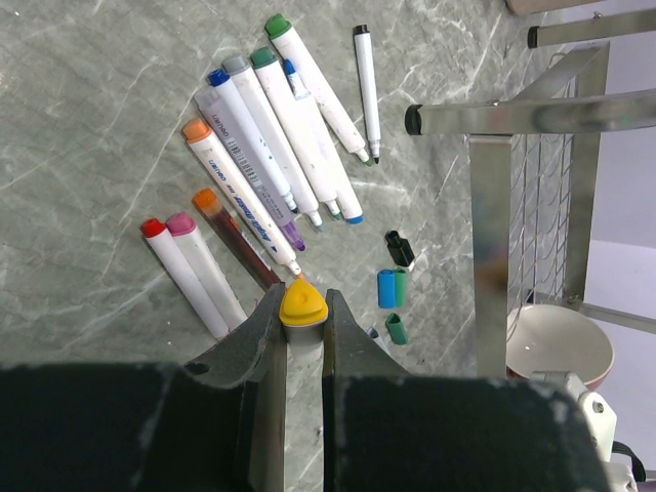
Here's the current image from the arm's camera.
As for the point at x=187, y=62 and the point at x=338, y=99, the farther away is the point at x=338, y=99.
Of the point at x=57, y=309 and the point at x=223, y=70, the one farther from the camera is the point at x=223, y=70.
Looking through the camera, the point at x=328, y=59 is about twenty-four centimetres away.
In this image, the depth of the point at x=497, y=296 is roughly thirty-four centimetres.
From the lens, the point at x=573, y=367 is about forty-two centimetres away.
